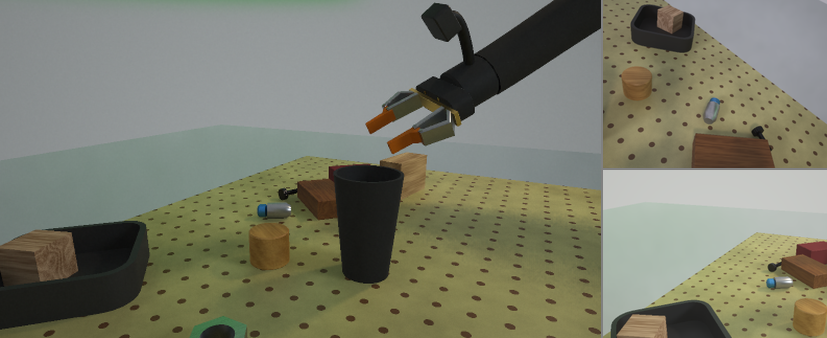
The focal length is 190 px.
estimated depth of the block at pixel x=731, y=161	9.3 inches
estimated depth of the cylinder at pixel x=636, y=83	11.0 inches
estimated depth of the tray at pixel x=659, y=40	15.7 inches
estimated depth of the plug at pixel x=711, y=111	11.5 inches
